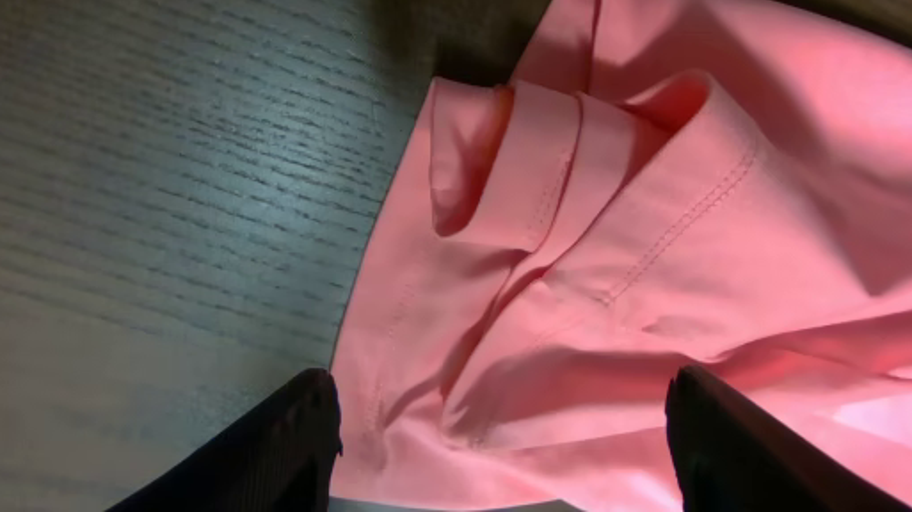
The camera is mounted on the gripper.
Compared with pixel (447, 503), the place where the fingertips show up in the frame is higher.
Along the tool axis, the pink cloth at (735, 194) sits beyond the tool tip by 2.2 inches.
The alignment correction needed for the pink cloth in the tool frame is 2.2 inches to the right and 0.4 inches up.
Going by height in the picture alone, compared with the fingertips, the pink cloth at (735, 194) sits higher.
